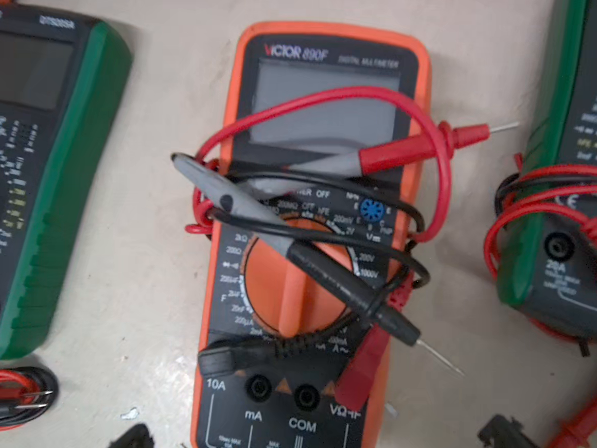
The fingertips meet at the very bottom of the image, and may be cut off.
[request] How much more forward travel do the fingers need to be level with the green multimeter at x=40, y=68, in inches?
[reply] around 5.4 inches
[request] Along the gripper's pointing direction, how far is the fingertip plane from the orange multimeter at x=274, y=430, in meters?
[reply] around 0.030 meters
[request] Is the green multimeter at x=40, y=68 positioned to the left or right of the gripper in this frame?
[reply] left
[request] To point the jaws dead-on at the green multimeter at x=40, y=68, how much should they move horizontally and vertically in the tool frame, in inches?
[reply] left by 5.8 inches / up by 3.4 inches
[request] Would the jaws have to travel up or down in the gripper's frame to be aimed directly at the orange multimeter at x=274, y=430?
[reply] down
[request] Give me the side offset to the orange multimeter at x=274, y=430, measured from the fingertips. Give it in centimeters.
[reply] left by 1.9 centimeters
